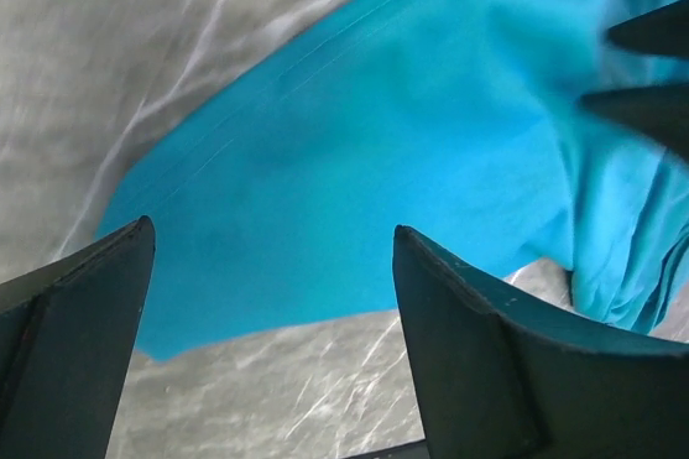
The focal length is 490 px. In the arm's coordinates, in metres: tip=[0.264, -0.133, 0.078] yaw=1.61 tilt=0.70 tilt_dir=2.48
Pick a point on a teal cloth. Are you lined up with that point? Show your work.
Teal cloth: pixel (421, 110)
Where the gripper would land if lowered straight down: (205, 168)
Offset right in the image ~ 0.106 m
Offset up in the image ~ 0.016 m
Image right, in the arm's axes = (cos(yaw), sin(yaw)) = (cos(1.61), sin(1.61)) = (-0.039, 0.999)
Image up, in the arm's axes = (-sin(yaw), cos(yaw)) = (-0.999, -0.039)
Move = offset right * image right + offset up * image up = 0.106 * (-0.039, 0.999) + 0.016 * (-0.999, -0.039) = (-0.020, 0.105) m
Target = tip + move = (0.264, -0.133) + (-0.020, 0.105) = (0.244, -0.028) m
Distance to move = sqrt((-0.020)**2 + 0.105**2) = 0.107 m
Lined up (within 0.02 m)? 0.107 >= 0.02, so no
